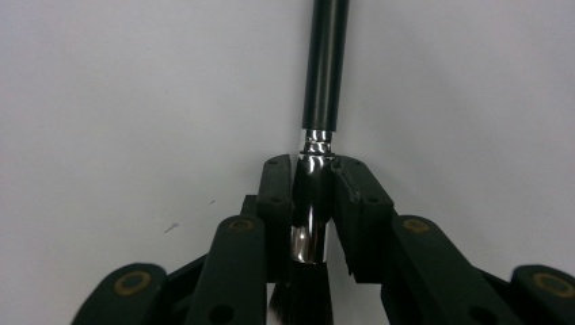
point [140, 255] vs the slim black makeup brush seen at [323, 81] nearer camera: the slim black makeup brush seen at [323, 81]
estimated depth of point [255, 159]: 110 mm
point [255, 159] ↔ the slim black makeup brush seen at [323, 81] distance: 41 mm
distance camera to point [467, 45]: 105 mm
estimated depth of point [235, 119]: 108 mm
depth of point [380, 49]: 105 mm
